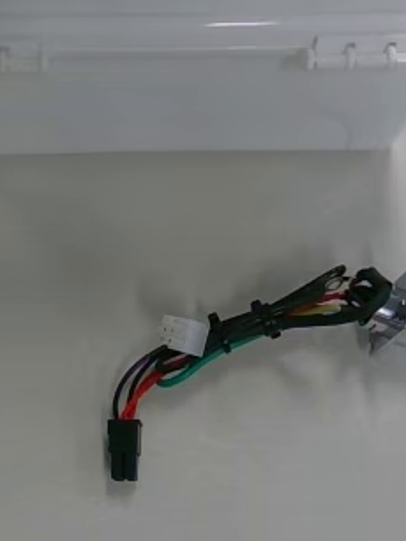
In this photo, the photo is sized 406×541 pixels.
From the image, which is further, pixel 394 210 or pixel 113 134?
pixel 394 210

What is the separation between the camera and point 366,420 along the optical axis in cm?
31.8

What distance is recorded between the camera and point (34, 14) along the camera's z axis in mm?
251

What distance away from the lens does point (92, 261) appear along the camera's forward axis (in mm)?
334

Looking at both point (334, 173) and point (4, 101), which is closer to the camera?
point (4, 101)

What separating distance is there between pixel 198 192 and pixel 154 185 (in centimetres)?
2.2

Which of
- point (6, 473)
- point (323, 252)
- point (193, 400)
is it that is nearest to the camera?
point (6, 473)

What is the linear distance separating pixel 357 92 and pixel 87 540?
22.5cm

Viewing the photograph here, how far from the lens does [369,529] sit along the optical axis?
299mm

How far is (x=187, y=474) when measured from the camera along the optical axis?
0.301m

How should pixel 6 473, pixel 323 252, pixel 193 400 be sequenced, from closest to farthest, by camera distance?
1. pixel 6 473
2. pixel 193 400
3. pixel 323 252

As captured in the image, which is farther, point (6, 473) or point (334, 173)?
point (334, 173)

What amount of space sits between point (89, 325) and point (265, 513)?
0.381ft

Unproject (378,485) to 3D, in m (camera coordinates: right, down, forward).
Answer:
(0.077, 0.095, 0.307)

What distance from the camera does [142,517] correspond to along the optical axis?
0.953 ft

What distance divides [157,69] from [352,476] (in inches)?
7.59

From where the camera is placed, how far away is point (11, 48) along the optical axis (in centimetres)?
25.8

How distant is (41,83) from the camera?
0.946 feet

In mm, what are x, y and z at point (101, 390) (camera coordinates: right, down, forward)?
(-46, 55, 310)

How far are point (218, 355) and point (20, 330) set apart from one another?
0.303ft

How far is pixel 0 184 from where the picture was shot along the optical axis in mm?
344

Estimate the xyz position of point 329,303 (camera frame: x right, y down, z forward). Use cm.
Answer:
(5.4, 1.5, 30.5)

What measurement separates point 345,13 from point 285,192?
0.367ft
